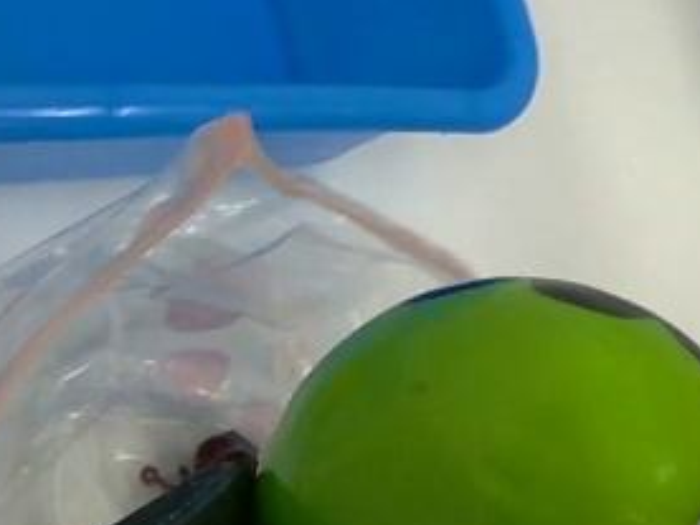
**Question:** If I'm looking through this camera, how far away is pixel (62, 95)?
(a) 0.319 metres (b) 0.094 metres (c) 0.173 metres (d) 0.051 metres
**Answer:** a

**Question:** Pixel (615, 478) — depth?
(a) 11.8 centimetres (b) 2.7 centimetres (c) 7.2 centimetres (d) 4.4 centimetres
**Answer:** a

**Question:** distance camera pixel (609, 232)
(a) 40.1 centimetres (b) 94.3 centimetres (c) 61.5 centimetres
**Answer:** c

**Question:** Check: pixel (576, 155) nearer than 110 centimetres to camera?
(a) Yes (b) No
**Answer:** a

